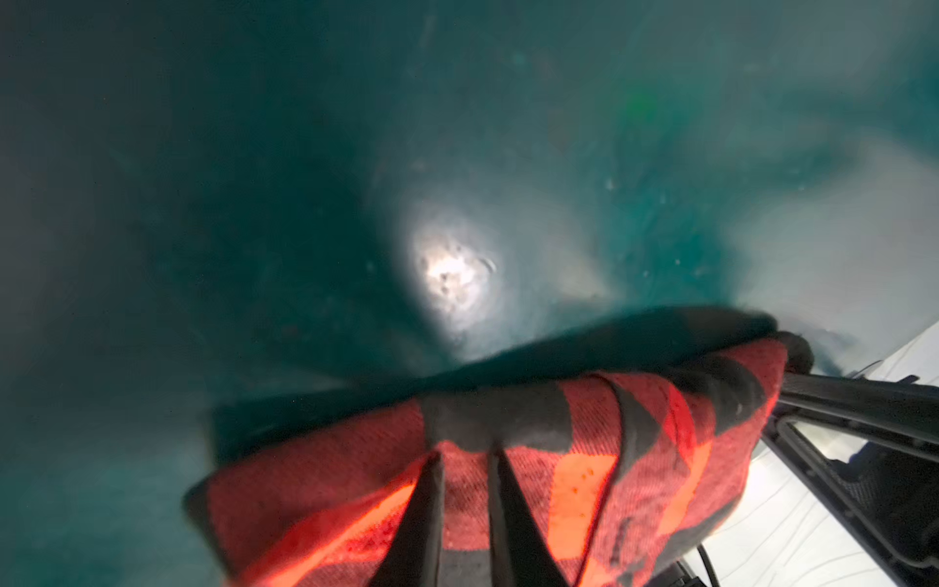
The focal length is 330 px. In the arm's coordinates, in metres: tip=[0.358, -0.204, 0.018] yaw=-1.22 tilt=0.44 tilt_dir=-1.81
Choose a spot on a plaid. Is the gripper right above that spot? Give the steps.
Plaid: pixel (585, 483)
Going straight down, the gripper lands at: (463, 477)
Gap right in the picture: about 0.036 m
Gap up in the picture: about -0.010 m
Picture right, in the arm's axes = (cos(yaw), sin(yaw)) = (cos(-1.22), sin(-1.22)) = (0.344, -0.939)
Picture up, in the arm's axes = (-sin(yaw), cos(yaw)) = (0.939, 0.344)
Move = gap right * picture right + gap up * picture up = 0.036 * (0.344, -0.939) + (-0.010) * (0.939, 0.344) = (0.003, -0.037) m
Goal = tip + move = (0.358, -0.204) + (0.003, -0.037) = (0.361, -0.241) m
Length of the move = sqrt(0.003^2 + (-0.037)^2) = 0.037 m
Lined up (within 0.02 m)? 0.037 >= 0.02, so no
